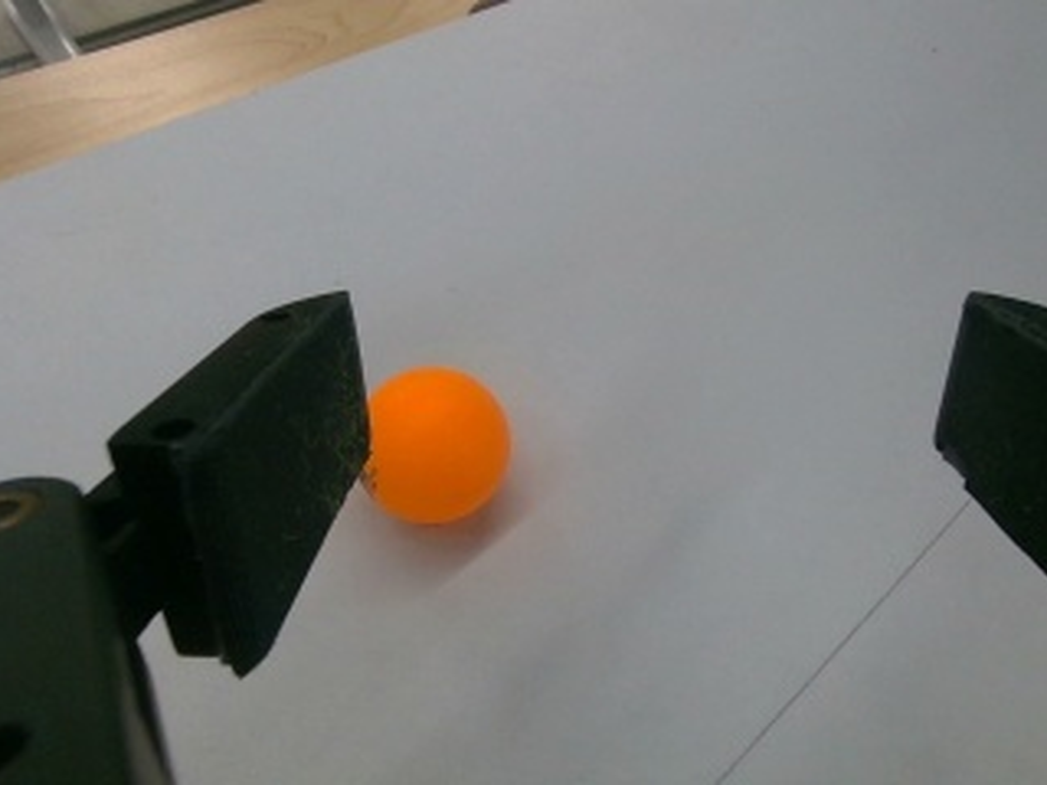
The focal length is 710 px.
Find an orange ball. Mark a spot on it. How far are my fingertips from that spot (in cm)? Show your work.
Where the fingertips would meet: pixel (639, 362), depth ≈ 10.8 cm
Orange ball: pixel (436, 420), depth ≈ 16.8 cm
Ahead = object depth − fingertip depth = 16.8 − 10.8 = 6.0 cm
Right of the fingertips ≈ -4.5 cm
Down from the fingertips ≈ 1.1 cm
Total distance = √(ahead² + right² + down²) = √(6.0² + (-4.5)² + 1.1²) = 7.6 cm
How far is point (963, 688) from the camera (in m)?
0.179
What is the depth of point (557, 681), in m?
0.171
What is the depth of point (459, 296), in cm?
23.6
